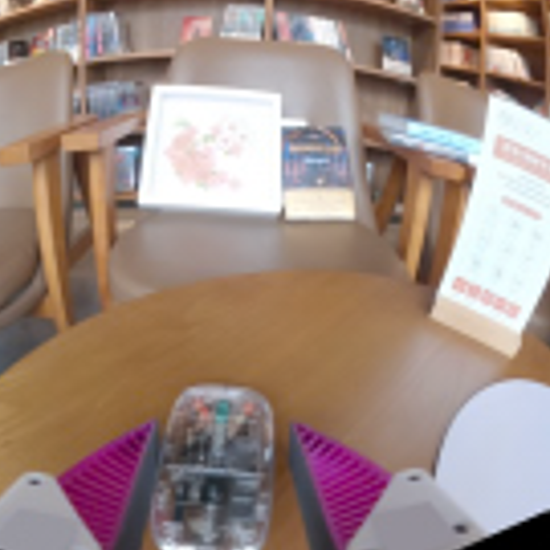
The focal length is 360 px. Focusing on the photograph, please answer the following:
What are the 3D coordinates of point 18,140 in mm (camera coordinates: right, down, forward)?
(-418, -236, 450)

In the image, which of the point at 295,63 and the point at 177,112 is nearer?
the point at 177,112

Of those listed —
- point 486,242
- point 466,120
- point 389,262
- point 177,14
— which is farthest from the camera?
point 177,14

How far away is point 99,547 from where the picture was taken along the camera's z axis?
5.9 centimetres

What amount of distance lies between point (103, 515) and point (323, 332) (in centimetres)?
24.2

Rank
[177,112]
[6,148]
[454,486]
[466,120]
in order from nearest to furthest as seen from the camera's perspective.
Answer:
[454,486] < [6,148] < [177,112] < [466,120]

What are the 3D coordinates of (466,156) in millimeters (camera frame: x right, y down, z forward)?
(356, -216, 557)

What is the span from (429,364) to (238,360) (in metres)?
0.162

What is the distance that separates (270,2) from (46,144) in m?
1.393

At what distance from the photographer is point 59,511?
6.8 cm

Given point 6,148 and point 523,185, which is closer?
point 523,185

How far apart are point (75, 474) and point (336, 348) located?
225 mm

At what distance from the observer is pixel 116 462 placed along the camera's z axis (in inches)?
4.17

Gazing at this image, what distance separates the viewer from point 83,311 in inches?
38.58

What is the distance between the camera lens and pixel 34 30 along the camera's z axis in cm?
128.6

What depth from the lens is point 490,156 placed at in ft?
0.840

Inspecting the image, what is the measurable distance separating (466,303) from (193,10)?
1.942 m

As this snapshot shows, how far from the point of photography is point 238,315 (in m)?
0.305

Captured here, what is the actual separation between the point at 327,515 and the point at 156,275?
18.48 inches

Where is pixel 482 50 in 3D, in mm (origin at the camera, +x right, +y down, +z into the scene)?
(1843, -1895, 2123)

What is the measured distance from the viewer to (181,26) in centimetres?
150.0

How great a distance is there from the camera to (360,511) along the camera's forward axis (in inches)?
3.35

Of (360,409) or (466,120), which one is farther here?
(466,120)
